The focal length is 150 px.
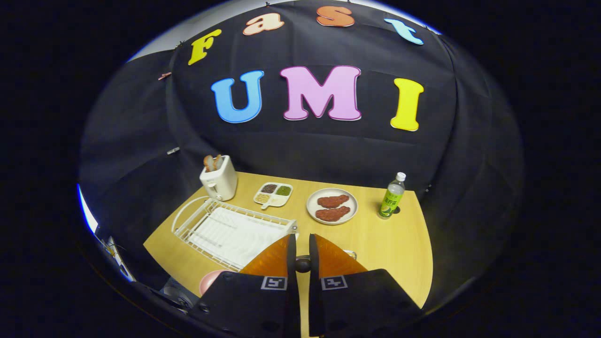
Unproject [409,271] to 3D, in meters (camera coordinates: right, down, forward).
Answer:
(0.328, 0.347, 0.297)

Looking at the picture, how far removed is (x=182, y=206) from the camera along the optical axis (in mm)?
587

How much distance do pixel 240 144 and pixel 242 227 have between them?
0.552 m

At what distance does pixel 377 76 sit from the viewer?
1.548 feet

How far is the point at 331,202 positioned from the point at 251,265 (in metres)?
0.535

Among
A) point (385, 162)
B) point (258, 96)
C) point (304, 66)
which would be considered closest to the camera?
point (304, 66)

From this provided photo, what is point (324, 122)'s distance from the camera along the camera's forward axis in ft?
2.162

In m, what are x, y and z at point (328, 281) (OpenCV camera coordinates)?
(0.013, 0.066, 0.063)

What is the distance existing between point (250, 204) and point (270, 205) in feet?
0.299

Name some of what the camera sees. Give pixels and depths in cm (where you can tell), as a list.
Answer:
- pink plate (210, 280)
- green bottle (392, 197): 45.5 cm
- white toaster (219, 180): 57.1 cm
- small divided dish (273, 194): 66.5 cm
- white wire dish rack (230, 230)
- wooden table (389, 244): 41.1 cm

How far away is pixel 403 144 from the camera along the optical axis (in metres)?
0.636

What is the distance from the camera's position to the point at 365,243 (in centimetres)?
43.6

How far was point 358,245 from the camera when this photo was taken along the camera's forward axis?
0.433 metres

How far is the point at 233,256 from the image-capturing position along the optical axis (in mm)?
390

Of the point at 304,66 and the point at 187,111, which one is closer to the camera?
the point at 304,66

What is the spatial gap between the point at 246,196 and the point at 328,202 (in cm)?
37.4

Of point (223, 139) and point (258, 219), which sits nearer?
point (258, 219)

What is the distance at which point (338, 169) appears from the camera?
78.8 cm
